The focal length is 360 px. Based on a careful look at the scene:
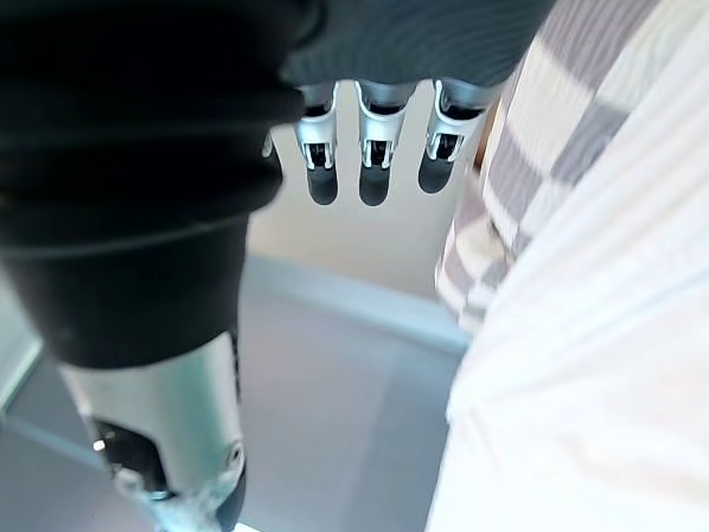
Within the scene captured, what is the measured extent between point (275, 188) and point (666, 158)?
0.810ft

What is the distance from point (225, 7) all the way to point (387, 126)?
4.38 inches

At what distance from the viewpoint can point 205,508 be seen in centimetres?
7.3

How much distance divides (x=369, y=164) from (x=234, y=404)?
131 mm

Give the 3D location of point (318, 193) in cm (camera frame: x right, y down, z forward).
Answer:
(-1.9, -3.8, 19.2)

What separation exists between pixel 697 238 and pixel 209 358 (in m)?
0.27

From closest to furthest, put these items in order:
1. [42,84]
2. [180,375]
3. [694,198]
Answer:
[42,84], [180,375], [694,198]

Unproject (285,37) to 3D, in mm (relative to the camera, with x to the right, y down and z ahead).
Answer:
(-10, -34, 55)

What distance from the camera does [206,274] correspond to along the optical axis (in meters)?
0.06

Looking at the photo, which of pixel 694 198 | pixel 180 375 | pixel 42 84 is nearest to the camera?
pixel 42 84

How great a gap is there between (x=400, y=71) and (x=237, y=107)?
0.130 ft

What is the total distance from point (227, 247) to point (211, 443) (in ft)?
0.14

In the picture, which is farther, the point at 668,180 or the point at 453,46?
the point at 668,180

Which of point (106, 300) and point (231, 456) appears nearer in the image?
point (106, 300)

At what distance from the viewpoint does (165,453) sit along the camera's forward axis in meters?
0.07

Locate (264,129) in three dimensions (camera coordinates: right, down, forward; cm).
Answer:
(-1.5, -2.2, 6.0)

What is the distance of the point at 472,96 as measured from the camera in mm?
113

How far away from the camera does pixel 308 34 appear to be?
2.45 inches

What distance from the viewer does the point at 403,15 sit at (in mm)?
64

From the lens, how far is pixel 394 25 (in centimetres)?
6.6

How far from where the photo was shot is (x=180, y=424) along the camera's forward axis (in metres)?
0.07

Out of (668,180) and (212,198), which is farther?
(668,180)

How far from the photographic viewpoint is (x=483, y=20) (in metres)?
0.07
